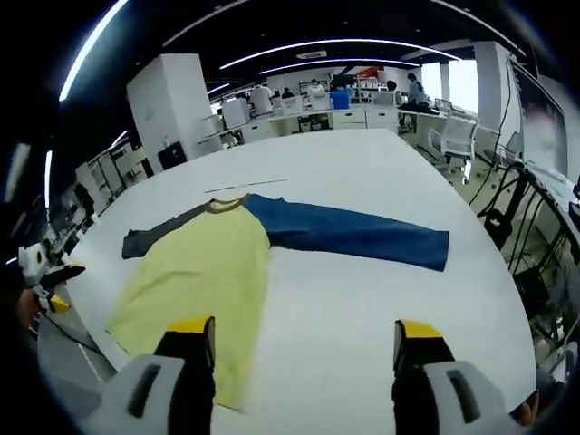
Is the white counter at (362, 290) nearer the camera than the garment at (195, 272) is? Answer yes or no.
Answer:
yes
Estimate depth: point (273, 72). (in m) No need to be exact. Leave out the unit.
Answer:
4.65
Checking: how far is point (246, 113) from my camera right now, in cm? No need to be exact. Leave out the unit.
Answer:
215
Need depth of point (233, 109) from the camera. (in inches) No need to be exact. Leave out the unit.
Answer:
78
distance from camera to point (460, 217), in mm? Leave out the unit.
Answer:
285
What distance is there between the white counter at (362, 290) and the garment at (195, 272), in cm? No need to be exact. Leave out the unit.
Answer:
27
